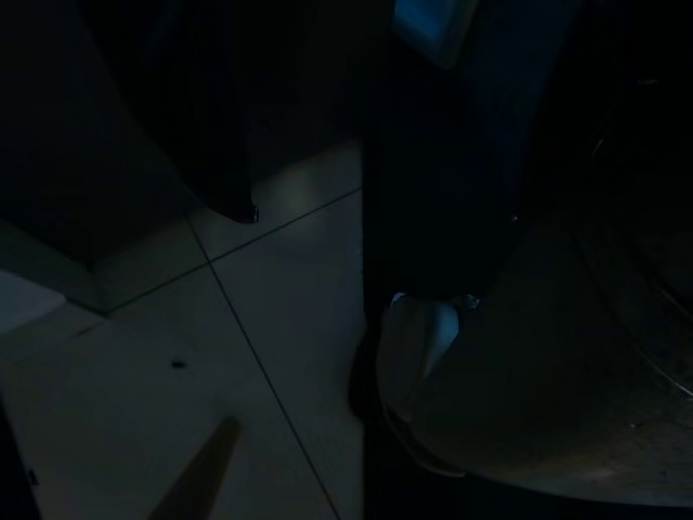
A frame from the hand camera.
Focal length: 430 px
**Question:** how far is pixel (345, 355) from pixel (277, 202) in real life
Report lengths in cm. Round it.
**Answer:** Around 29 centimetres.

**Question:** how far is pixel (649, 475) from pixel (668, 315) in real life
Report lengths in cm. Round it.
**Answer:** Around 8 centimetres.

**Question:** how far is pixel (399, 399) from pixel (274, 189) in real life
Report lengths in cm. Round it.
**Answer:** Around 53 centimetres.

